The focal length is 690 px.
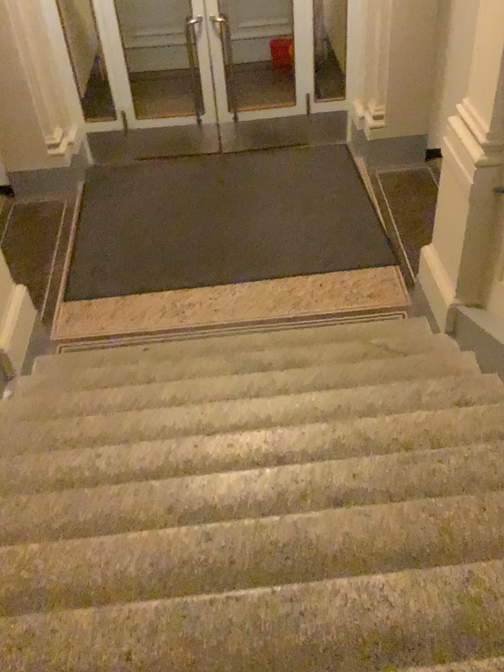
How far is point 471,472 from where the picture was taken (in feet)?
8.48

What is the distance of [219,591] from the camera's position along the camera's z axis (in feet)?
6.95

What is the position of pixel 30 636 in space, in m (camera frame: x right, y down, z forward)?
(-0.63, 0.85, 2.01)

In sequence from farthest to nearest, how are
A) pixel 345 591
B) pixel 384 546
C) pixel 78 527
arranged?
1. pixel 78 527
2. pixel 384 546
3. pixel 345 591

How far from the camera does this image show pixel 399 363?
374cm

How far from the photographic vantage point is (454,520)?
7.62 feet

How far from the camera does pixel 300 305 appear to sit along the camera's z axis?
484cm

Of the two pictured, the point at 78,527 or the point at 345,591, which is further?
the point at 78,527

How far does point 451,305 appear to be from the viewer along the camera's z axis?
4.10 meters

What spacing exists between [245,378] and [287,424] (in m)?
0.64

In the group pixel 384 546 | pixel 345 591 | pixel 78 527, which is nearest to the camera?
pixel 345 591

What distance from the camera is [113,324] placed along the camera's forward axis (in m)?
4.77

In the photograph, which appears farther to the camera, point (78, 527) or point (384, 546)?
point (78, 527)

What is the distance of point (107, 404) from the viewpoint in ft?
11.7

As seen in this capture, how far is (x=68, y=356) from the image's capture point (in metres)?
4.32

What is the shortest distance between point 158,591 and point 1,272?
2410 millimetres

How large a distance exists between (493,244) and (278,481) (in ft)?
5.80

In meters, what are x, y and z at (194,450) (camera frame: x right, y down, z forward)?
(-0.25, 0.49, 3.03)

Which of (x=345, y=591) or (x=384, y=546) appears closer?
(x=345, y=591)

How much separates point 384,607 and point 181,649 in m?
0.57

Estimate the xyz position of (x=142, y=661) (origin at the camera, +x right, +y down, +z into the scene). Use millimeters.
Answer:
(-289, 864, 1873)

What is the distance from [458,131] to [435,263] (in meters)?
0.96

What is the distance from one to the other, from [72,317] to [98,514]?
2.51 metres
